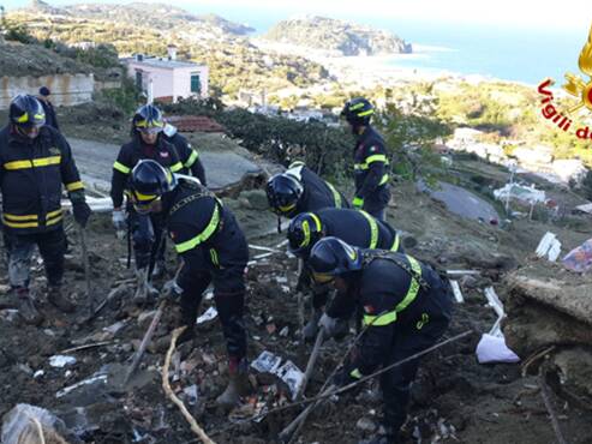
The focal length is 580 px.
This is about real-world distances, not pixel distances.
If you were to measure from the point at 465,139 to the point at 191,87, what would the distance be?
1292 inches

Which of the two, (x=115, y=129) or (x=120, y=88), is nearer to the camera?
(x=115, y=129)

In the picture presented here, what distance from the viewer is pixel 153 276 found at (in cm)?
624

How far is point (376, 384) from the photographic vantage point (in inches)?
187

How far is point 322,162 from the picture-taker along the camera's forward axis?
17866 mm

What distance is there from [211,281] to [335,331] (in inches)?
48.5

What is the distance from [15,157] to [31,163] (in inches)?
5.8

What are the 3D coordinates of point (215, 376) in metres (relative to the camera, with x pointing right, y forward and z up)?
(-0.68, 4.79, -1.29)

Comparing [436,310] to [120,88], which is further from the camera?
[120,88]

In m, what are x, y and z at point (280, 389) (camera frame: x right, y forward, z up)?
(-0.13, 4.65, -1.35)

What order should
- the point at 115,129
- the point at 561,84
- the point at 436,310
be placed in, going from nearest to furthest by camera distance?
the point at 561,84, the point at 436,310, the point at 115,129

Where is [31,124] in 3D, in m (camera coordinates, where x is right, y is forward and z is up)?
(-2.27, 4.81, 0.84)

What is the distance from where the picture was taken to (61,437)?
3443mm

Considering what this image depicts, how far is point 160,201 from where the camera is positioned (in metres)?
4.29

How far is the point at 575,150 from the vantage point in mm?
64534

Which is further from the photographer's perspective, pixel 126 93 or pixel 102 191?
pixel 126 93

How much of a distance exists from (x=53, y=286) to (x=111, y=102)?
519 inches

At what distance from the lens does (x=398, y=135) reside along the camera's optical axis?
62.9 feet

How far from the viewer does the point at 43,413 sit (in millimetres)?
3568

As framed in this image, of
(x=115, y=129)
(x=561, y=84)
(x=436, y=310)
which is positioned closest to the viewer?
(x=561, y=84)

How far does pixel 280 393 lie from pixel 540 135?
78.6m

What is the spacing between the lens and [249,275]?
6433mm

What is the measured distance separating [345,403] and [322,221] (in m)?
1.50
